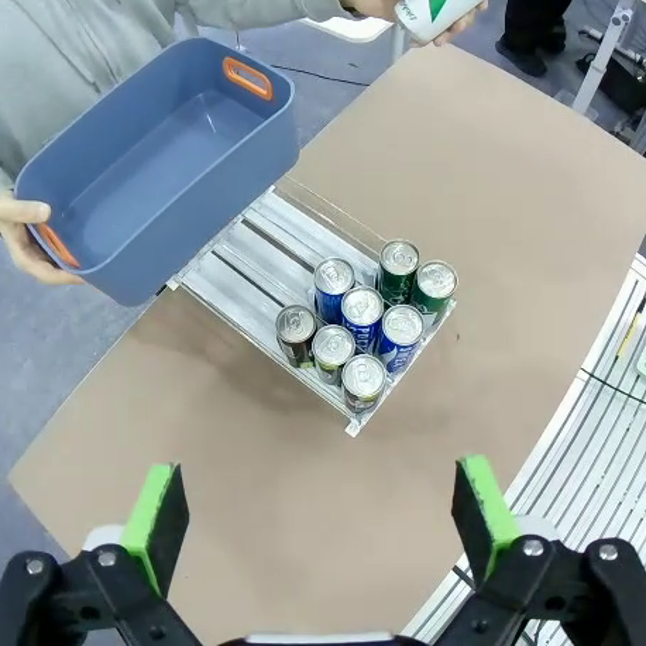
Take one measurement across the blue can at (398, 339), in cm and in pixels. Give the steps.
Physical size ≈ 4.5 cm
Opposite edges: (381, 337), (419, 342)
Size in pixels = √((419 - 381)² + (342 - 337)²) = 38 px
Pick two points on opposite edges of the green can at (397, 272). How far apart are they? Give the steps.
Physical size ≈ 4.6 cm
Opposite edges: (378, 270), (414, 274)
Size in pixels = √((414 - 378)² + (274 - 270)²) = 36 px
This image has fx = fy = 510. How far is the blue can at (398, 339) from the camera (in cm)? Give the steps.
Depth = focal length · physical size / size in pixels = 510 · 4.5 / 38 = 60.4 cm
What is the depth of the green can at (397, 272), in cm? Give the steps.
Depth = focal length · physical size / size in pixels = 510 · 4.6 / 36 = 65.2 cm
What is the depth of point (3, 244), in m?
1.88
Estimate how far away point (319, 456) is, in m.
0.68
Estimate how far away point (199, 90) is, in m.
0.67
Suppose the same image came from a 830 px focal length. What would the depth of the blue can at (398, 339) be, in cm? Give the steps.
Depth = focal length · physical size / size in pixels = 830 · 4.5 / 38 = 98.3 cm
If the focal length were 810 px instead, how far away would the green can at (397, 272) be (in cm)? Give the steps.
Depth = focal length · physical size / size in pixels = 810 · 4.6 / 36 = 103.5 cm
